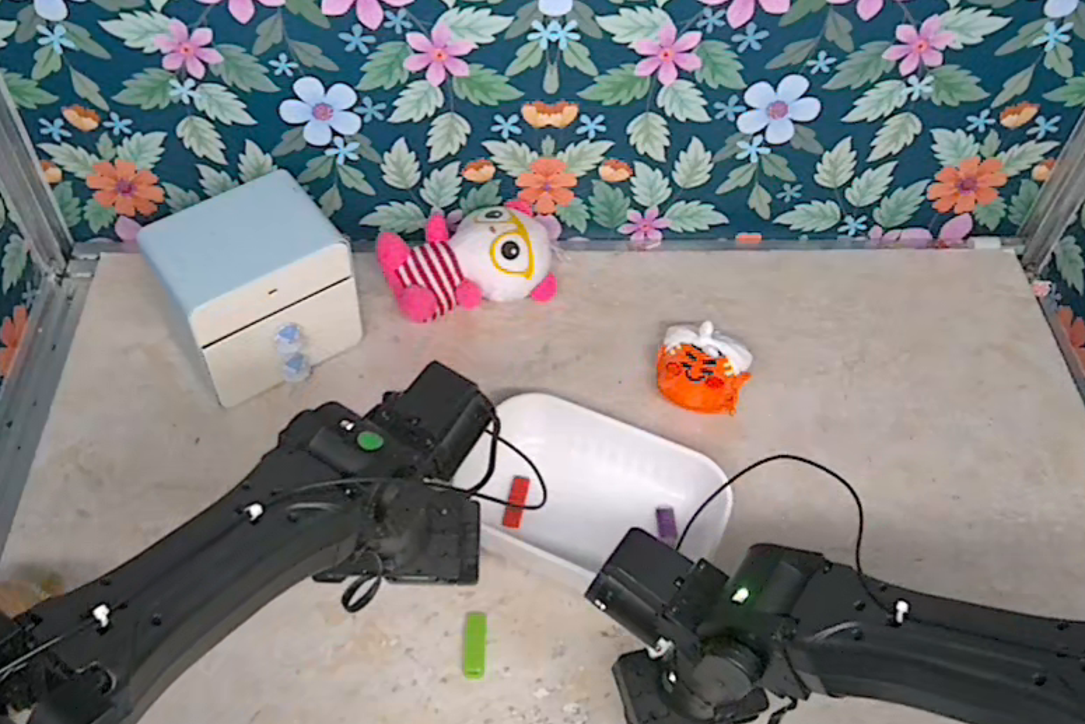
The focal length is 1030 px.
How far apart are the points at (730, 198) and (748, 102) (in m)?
0.13
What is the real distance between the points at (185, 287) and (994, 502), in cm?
81.9
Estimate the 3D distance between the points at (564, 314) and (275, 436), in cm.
35.1
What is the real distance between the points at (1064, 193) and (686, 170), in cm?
43.4
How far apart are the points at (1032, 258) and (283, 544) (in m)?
1.07
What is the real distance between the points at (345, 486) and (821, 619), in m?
0.28
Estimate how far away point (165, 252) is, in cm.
101.6
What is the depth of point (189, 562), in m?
0.51
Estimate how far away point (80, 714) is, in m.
0.42
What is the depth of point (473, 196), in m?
1.22
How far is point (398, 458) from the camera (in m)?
0.60
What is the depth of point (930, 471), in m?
1.06
